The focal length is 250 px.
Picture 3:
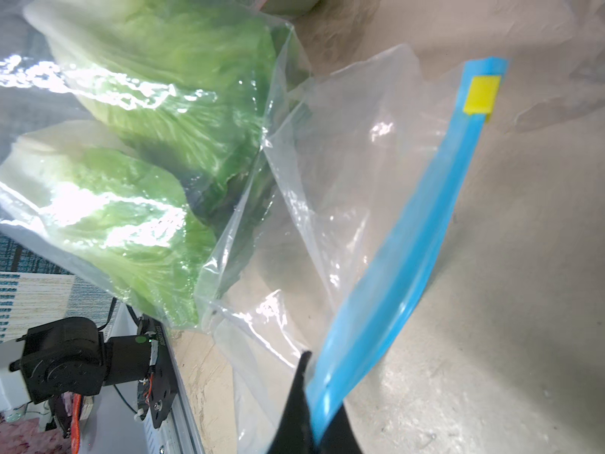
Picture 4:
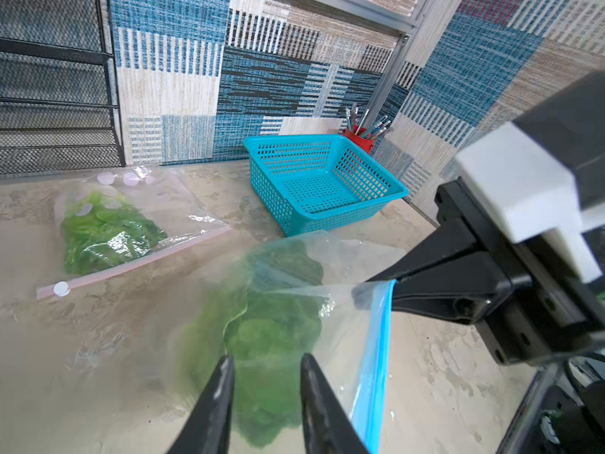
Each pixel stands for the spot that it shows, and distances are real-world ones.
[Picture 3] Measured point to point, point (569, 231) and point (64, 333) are fifty-two centimetres apart.
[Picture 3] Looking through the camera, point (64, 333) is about thirty-six centimetres away.
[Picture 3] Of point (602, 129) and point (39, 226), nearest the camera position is point (602, 129).
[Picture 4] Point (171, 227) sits thirty-five centimetres from the camera.
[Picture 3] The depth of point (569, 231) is eleven centimetres.
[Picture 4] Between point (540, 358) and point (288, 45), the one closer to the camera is point (540, 358).
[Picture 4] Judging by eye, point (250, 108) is sixty-four centimetres from the camera.
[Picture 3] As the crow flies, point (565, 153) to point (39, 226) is twenty-six centimetres.
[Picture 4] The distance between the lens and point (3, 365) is twenty-four centimetres.
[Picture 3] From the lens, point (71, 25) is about twelve centimetres away.
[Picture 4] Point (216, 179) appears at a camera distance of fifty-eight centimetres.
